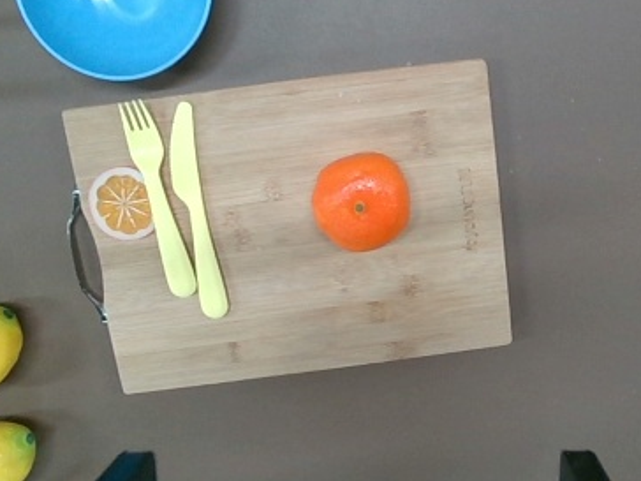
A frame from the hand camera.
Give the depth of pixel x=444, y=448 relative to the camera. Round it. 24 inches
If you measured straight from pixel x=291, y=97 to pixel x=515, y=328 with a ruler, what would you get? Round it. 11 inches
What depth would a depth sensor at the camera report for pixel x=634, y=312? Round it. 22 inches
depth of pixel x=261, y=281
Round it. 22 inches
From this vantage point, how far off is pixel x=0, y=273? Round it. 23 inches
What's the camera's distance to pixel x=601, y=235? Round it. 22 inches
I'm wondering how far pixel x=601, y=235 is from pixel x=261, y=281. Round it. 11 inches
